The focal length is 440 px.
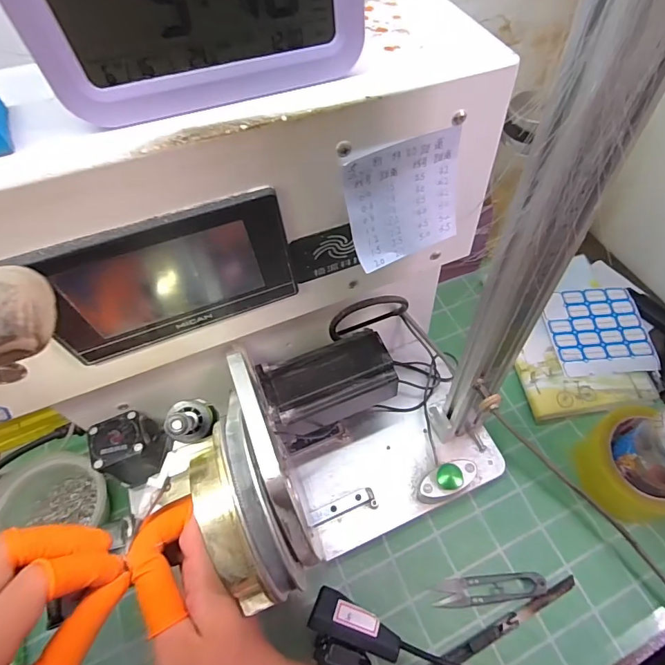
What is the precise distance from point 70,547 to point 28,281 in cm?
21.3

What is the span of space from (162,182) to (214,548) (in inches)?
7.70

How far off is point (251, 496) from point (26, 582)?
11.8 cm

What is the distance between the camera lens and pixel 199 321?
0.285 metres

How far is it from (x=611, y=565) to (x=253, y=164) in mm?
449

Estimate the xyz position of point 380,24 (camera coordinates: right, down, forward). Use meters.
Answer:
(0.029, -0.177, 0.251)

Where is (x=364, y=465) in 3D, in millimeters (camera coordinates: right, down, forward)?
(34, 133, 437)

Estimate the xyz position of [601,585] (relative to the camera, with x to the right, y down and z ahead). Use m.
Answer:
(0.243, 0.229, 0.373)

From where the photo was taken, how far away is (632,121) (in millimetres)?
164

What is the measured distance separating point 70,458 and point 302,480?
228 millimetres

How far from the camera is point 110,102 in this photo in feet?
0.648

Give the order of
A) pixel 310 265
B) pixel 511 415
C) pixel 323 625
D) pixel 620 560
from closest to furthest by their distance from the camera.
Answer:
pixel 310 265 → pixel 323 625 → pixel 620 560 → pixel 511 415

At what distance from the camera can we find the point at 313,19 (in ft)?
0.651

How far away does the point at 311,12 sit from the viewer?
0.196m

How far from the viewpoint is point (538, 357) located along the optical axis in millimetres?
489

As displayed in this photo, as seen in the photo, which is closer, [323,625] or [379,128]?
[379,128]

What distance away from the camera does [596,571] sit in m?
0.379

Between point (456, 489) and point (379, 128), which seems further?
point (456, 489)

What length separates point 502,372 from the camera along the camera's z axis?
1.077 feet

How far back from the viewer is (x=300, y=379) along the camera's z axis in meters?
0.376

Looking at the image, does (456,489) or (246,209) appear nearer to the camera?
(246,209)

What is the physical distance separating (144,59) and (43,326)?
0.133 metres

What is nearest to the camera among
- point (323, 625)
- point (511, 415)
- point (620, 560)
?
point (323, 625)
